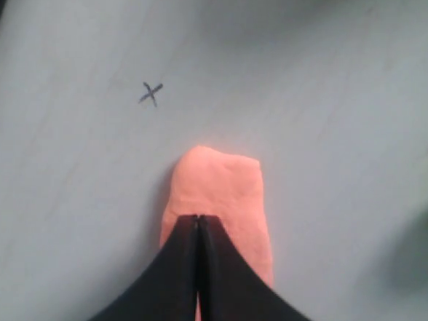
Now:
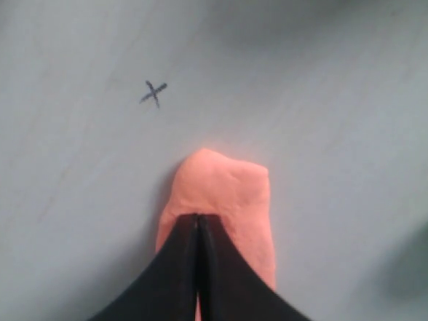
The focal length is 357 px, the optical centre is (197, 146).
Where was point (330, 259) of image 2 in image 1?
[327, 251]
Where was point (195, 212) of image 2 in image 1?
moved
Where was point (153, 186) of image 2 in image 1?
[153, 181]
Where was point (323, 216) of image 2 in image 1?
[316, 208]
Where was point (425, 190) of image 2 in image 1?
[413, 180]
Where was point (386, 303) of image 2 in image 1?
[387, 297]
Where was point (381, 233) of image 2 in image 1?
[375, 224]
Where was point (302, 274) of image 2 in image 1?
[301, 268]
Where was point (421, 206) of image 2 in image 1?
[412, 196]
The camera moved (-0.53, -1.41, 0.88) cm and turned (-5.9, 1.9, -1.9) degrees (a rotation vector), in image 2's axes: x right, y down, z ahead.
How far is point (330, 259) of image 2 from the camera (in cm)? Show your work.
Match in image 1: (327, 251)
Lens distortion: small
With the camera's turn undone = (327, 251) rotated by (5.9, -1.9, 1.9) degrees = (308, 215)
Parallax in y = 215 - 259 = -44 px
Pixels from centre = 215 - 146 = 69 px
Depth = (focal length × move down - pixels from centre × move ahead) / parallax = (357 × (-1.41) - 69 × 0.88) / (-44) = (-503.37 - 60.72) / (-44) = -564.09 / (-44) = 12.8 cm
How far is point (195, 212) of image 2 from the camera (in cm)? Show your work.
Match in image 1: it moved, so can't triangulate
Depth by eye ≈ 11.2 cm
